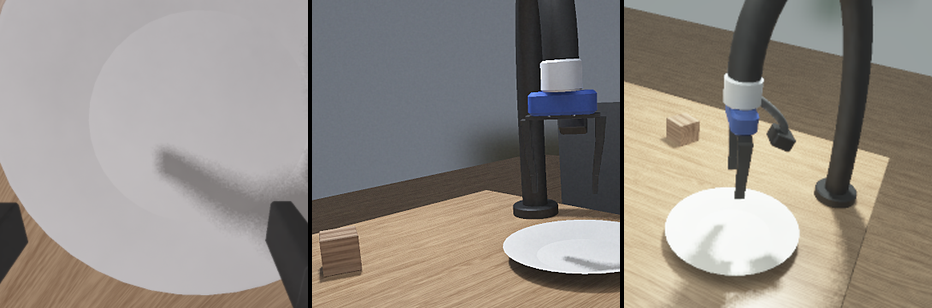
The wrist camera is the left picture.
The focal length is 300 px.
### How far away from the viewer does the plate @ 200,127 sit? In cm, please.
18.0 centimetres

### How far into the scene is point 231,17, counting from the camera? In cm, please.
15.5 centimetres

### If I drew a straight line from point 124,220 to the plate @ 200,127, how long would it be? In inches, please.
3.2 inches

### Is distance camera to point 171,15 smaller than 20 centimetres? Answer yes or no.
Yes

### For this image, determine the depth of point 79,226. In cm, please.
20.2 centimetres

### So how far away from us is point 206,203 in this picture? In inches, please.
7.9 inches

